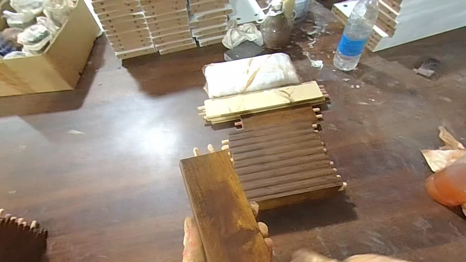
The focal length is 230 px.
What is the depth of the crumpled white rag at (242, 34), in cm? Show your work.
Endpoints: (221, 40), (263, 40)
Actual span ≈ 12.4 cm
Span in the image = 263 − 221 = 42 px
Distance = focal length × actual span ÷ span in the image = 230 × 12.4 ÷ 42 = 67.9 cm
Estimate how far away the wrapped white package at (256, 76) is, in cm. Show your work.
Endpoints: (204, 85), (295, 69)
Actual span ≈ 24.4 cm
Span in the image = √((295 − 204)² + (85 − 69)²) = 92 px
Distance = focal length × actual span ÷ span in the image = 230 × 24.4 ÷ 92 = 61.0 cm
